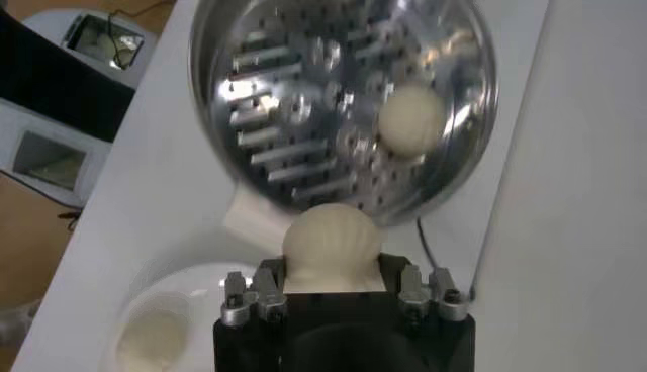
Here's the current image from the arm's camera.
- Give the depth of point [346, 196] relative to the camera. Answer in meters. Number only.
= 0.372
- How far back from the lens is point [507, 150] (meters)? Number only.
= 0.572
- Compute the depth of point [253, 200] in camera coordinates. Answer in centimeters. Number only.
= 30.4
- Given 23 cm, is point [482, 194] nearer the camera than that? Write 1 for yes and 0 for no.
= 0
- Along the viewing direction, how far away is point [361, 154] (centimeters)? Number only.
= 37.7
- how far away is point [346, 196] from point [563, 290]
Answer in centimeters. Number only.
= 44.9
